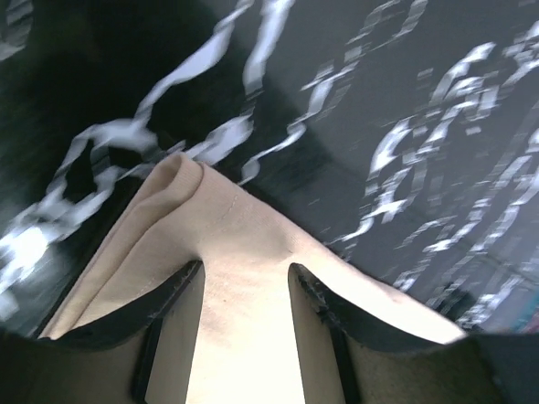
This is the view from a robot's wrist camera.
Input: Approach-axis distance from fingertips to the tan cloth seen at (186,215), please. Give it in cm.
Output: Roughly 0.6 cm.
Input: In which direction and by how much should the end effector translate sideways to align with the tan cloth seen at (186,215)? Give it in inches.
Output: 0.8 in left.
